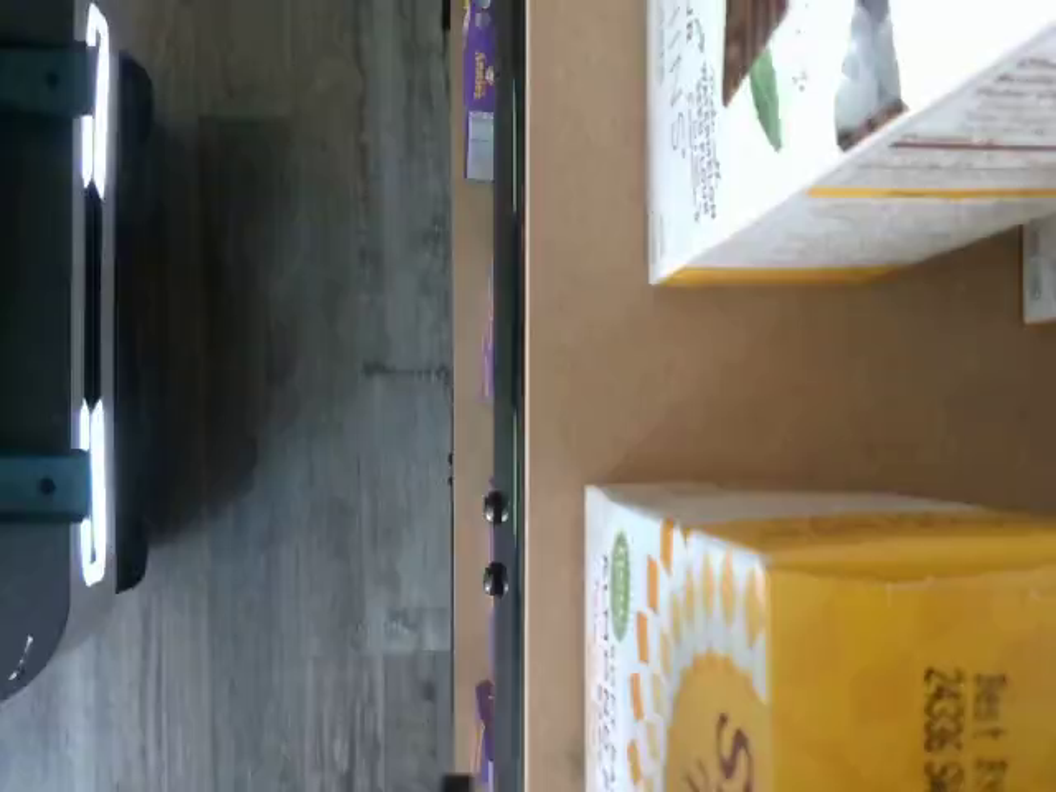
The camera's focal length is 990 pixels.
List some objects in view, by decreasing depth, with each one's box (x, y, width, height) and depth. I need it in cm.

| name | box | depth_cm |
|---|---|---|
| purple package | [464, 0, 31, 182] | 68.9 |
| black mobile robot | [0, 0, 152, 701] | 58.5 |
| yellow and white box | [647, 0, 409, 284] | 14.4 |
| yellow and white box | [584, 485, 472, 307] | 11.4 |

